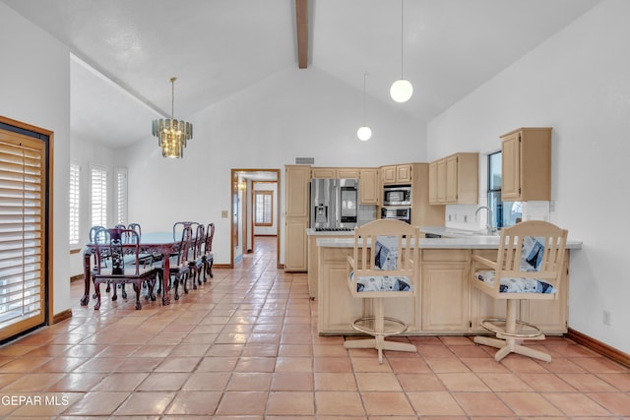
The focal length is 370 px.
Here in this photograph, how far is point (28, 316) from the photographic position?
3.26 m

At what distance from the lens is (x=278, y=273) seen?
6.52m

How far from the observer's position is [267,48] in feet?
19.2

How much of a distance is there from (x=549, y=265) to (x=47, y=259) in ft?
14.2

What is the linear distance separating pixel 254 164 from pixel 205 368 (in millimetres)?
4999

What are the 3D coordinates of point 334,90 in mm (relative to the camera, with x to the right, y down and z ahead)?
(374, -2340, 7164)

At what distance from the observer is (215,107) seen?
714 centimetres

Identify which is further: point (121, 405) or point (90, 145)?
point (90, 145)

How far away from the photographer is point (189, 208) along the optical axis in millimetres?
7156

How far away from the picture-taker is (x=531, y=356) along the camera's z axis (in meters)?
2.78

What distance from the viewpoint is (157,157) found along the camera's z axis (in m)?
7.13

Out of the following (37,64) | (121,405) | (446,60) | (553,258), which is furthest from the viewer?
(446,60)

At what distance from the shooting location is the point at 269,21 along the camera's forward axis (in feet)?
16.4

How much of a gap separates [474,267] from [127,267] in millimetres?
3785

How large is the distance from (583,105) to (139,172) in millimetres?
6974

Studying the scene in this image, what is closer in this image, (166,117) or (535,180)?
(535,180)

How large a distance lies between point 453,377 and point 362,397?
0.70 meters

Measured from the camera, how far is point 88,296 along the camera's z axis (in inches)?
173

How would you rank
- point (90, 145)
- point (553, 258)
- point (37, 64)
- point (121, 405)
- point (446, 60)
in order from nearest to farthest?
1. point (121, 405)
2. point (553, 258)
3. point (37, 64)
4. point (446, 60)
5. point (90, 145)

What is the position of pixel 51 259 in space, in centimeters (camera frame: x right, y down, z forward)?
(-254, 47, 354)

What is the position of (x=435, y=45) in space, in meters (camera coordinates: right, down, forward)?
(1.45, -1.98, 4.42)

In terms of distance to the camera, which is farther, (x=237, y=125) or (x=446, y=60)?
(x=237, y=125)

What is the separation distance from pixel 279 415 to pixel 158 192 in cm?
606
